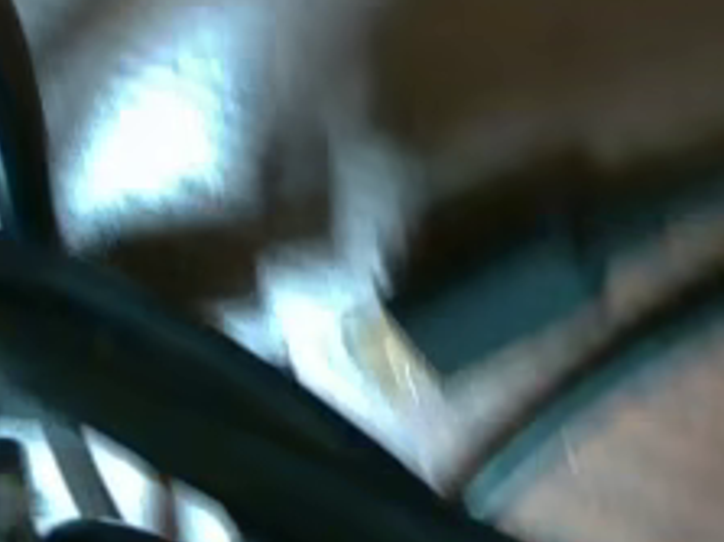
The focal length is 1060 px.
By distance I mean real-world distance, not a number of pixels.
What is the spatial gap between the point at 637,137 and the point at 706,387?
0.03 metres

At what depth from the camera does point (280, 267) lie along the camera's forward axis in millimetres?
132

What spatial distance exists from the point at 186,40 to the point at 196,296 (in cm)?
3.3

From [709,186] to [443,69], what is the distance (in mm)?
30

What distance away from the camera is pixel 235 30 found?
0.391 feet

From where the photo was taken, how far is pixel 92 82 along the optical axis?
4.83 inches

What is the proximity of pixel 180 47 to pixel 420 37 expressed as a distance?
2.7cm

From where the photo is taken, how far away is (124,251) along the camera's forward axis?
13.2cm

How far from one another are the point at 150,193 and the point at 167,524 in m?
0.05

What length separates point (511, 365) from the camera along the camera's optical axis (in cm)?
13.5

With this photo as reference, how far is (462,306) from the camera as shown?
12.6 cm

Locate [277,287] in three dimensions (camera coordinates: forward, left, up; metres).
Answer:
(0.133, 0.011, -0.002)

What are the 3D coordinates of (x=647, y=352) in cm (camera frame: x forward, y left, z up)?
(13.2, -3.1, -0.9)

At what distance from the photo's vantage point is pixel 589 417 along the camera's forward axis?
0.450 feet

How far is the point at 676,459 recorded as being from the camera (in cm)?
13.9

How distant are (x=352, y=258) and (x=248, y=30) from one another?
0.099 feet

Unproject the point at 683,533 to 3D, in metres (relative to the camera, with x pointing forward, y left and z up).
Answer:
(0.143, -0.037, -0.031)

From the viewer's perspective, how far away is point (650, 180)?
0.12m
